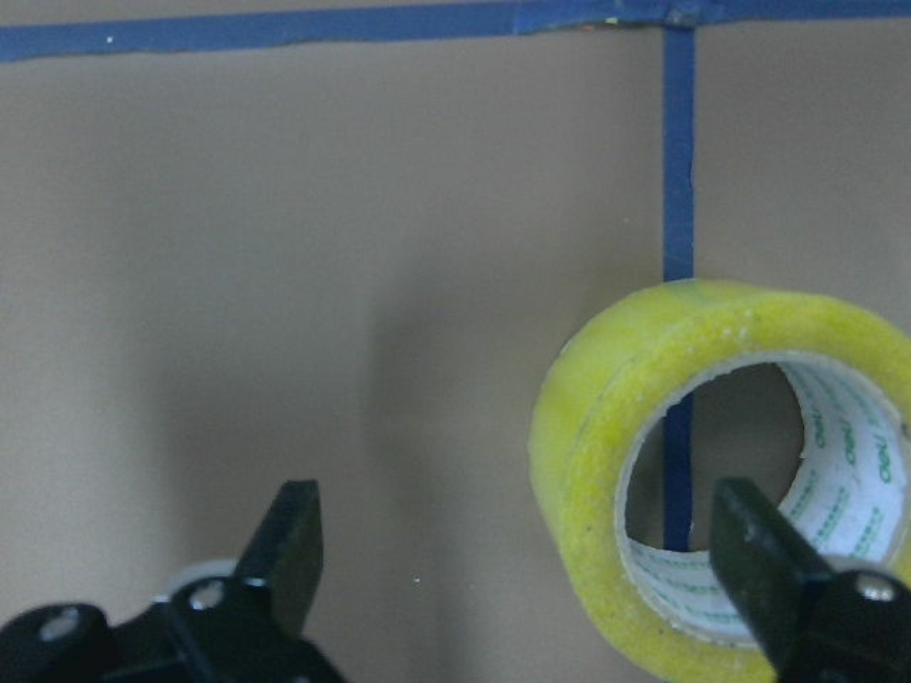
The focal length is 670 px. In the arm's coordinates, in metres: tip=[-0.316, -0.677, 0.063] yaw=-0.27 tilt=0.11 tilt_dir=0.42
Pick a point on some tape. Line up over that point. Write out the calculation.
Tape: at (675, 335)
Spot straight below the gripper: (491, 432)
Error right in the image ≈ 0.042 m
Error up in the image ≈ 0.037 m
Image right, in the arm's axes = (cos(yaw), sin(yaw)) = (cos(-0.27), sin(-0.27)) = (0.964, -0.267)
Image up, in the arm's axes = (-sin(yaw), cos(yaw)) = (0.267, 0.964)
Move = error right × image right + error up × image up = 0.042 × (0.964, -0.267) + 0.037 × (0.267, 0.964) = (0.050, 0.024) m
Target = tip + move = (-0.316, -0.677) + (0.050, 0.024) = (-0.266, -0.653) m
Length of the move = √(0.050² + 0.024²) = 0.055 m
Lined up before moving (within 0.02 m)? 0.055 ≥ 0.02, so no
